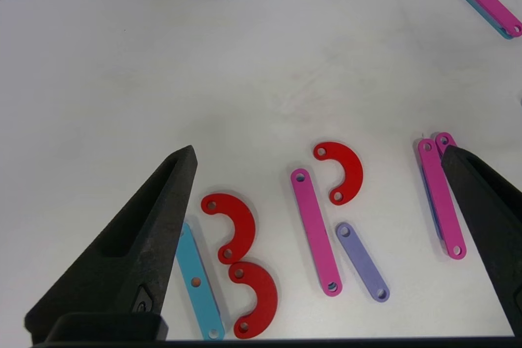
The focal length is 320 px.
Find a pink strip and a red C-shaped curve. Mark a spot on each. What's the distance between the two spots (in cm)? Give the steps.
Pink strip: at (301, 180), depth ≈ 33.2 cm
Red C-shaped curve: at (222, 203), depth ≈ 31.9 cm
Gap across the image ≈ 8.3 cm
Depth gap = 33.2 - 31.9 = 1.3 cm
Total distance = √(gap across the image² + depth gap²) = √(8.3² + 1.3²) = 8.4 cm
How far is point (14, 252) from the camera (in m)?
0.303
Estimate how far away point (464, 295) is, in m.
0.329
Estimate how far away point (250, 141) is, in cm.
33.9
